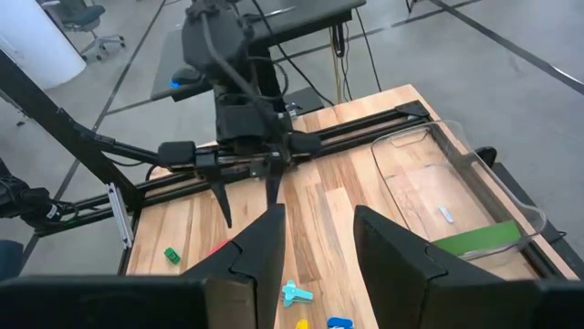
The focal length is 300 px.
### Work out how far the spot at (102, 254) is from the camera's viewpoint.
6 ft.

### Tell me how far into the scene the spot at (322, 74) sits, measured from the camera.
8 ft.

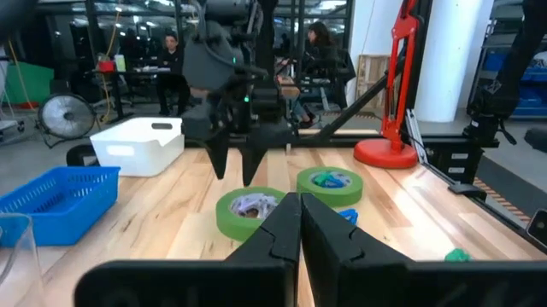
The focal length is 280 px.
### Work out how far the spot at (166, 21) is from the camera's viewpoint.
14 ft.

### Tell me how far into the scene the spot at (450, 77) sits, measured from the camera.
13 ft.

